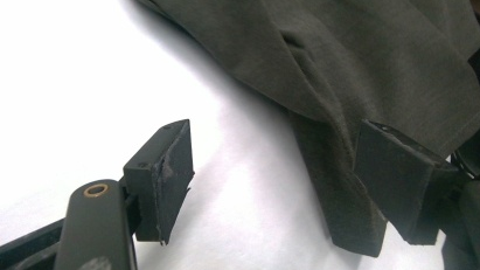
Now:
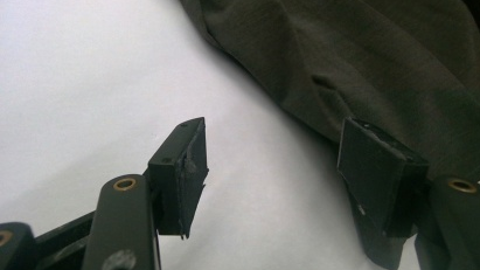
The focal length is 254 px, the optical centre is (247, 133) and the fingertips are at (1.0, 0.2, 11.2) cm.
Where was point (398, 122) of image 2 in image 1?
[370, 85]
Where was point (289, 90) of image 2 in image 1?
[244, 54]
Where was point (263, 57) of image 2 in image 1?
[209, 14]
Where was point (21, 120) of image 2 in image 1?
out of view
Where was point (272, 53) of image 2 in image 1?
[221, 8]
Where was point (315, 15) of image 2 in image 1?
out of view
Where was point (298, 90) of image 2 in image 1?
[258, 53]
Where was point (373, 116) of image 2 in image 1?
[344, 80]
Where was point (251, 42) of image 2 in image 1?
out of view
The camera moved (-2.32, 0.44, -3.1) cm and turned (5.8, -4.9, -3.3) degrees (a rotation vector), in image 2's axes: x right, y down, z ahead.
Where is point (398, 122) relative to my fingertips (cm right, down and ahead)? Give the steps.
Match in image 1: (370, 85)
Lens distortion: small
With the camera's turn undone = (370, 85) rotated by (-5.8, 4.9, 3.3) degrees = (398, 118)
Parallax in y = 118 − 122 = -4 px, too small to triangulate
Depth ≈ 19.5 cm
Right of the camera = (x − centre x) × depth ÷ focal length = (398 − 247) × 19.5 ÷ 254 = 11.6 cm
Down from the camera = (y − centre y) × depth ÷ focal length = (122 − 133) × 19.5 ÷ 254 = -0.8 cm
From the fingertips = (right, down, depth) − fingertips = (11.6, -0.8, 19.5) − (1.0, 0.2, 11.2) = (10.6, -1.0, 8.3) cm
If I closed now, would that point be between the fingertips? no
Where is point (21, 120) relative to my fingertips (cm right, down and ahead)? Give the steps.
Match in image 1: out of view, so can't triangulate
Depth ≈ 15.2 cm
Right of the camera ≈ -13.7 cm
Down from the camera ≈ -0.8 cm
From the fingertips = (right, down, depth) − fingertips = (-13.7, -0.8, 15.2) − (1.0, 0.2, 11.2) = (-14.7, -1.0, 4.0) cm
If I closed now, would that point be between the fingertips? no
